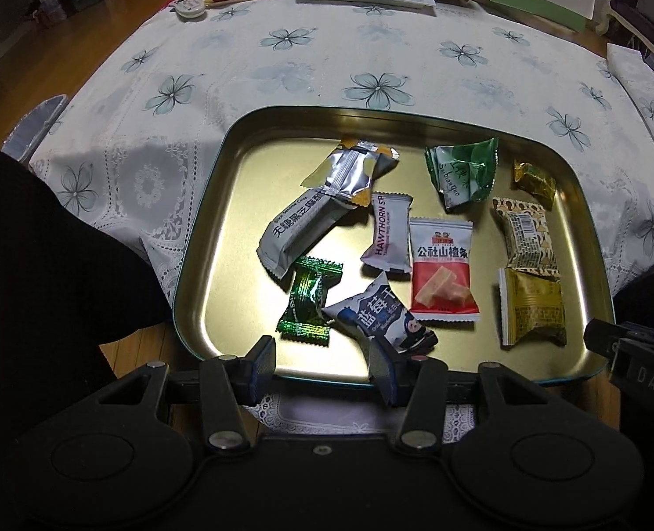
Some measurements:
[INFO] the silver bar at (x=304, y=226) to the green foil candy at (x=306, y=300) dist: 49mm
[INFO] the silver bar at (x=304, y=226) depth estimate: 216mm
[INFO] dist the flowered white tablecloth at (x=377, y=85) to the red packet at (x=441, y=269): 230mm
[INFO] distance from camera to the red packet at (x=441, y=269): 214mm
[INFO] how much farther the flowered white tablecloth at (x=377, y=85) is than the gold tin tray at (x=214, y=190): 91mm
